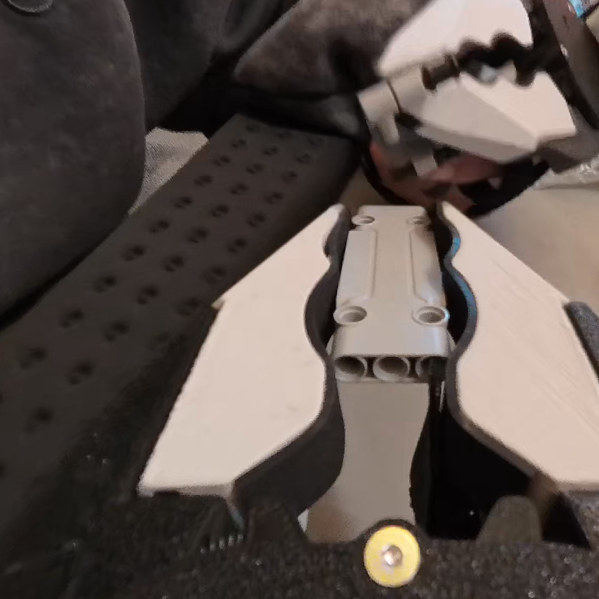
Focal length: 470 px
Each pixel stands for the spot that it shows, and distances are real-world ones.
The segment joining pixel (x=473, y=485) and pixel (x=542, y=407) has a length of 0.6 in.
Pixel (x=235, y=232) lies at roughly 10.4 in from the camera.
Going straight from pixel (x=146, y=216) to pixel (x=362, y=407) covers 6.3 in.
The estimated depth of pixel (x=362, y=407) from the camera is 8.3 in.
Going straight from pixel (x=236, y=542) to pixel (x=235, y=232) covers 8.1 in.
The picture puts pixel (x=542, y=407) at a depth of 2.7 in.
